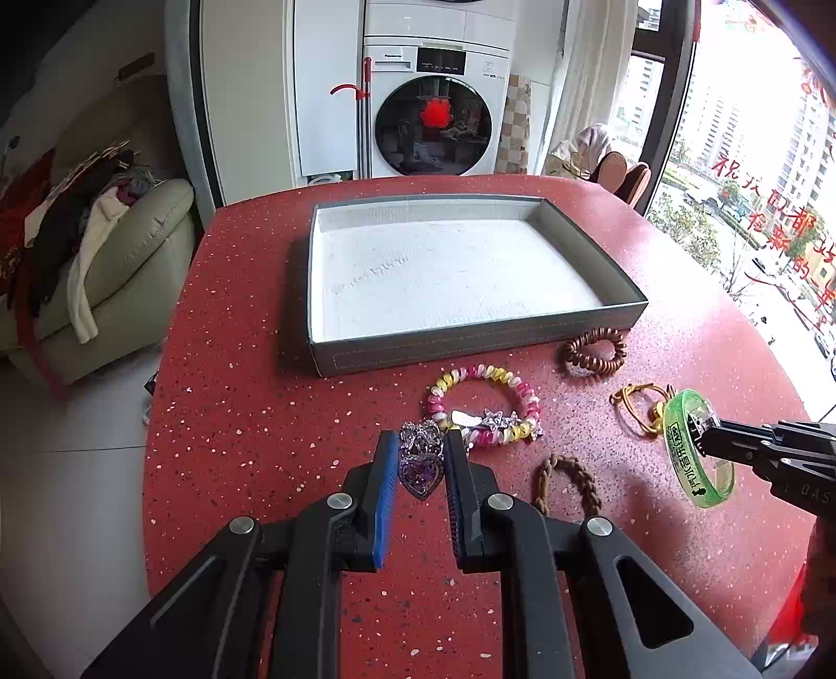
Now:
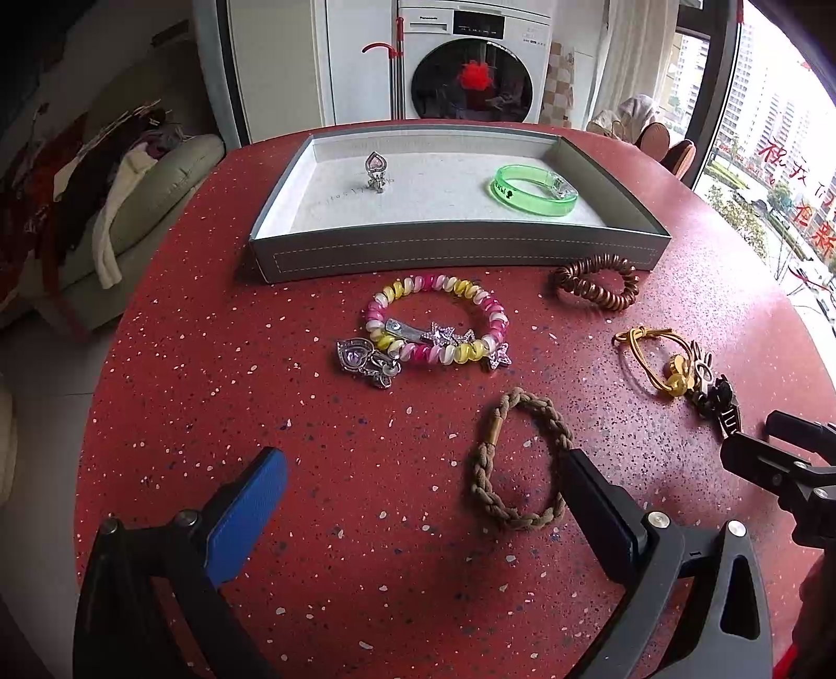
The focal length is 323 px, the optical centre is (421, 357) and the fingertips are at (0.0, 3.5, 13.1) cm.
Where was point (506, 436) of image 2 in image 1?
[551, 488]
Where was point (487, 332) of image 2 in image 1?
[527, 413]
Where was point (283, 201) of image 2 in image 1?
[315, 288]
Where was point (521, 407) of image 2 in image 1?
[558, 466]
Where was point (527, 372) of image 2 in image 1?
[555, 437]
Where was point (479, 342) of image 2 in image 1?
[525, 423]
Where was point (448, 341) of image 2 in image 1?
[500, 424]
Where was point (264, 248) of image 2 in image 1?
[325, 350]
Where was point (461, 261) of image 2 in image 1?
[490, 348]
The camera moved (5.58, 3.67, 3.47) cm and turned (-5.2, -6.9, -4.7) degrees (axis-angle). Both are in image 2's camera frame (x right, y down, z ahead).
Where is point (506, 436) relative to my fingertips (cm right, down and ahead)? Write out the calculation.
In image 1: (551, 488)
Lens distortion: too large to triangulate
Depth ~ 13.6 cm
Right of the camera ~ 3.8 cm
Down from the camera ~ 3.5 cm
Offset = (right, down, depth) - fingertips = (3.8, 3.5, 13.6) - (0.0, 3.5, 13.1) = (3.8, 0.0, 0.5) cm
Between the fingers? maybe
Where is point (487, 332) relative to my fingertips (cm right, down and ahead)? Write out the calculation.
In image 1: (527, 413)
Lens distortion: too large to triangulate
Depth ~ 15.2 cm
Right of the camera = (x - centre x) * depth / focal length = (487 - 421) * 15.2 / 323 = 3.1 cm
Down from the camera = (y - centre y) * depth / focal length = (332 - 357) * 15.2 / 323 = -1.2 cm
Offset = (right, down, depth) - fingertips = (3.1, -1.2, 15.2) - (0.0, 3.5, 13.1) = (3.1, -4.7, 2.1) cm
Between the fingers? no
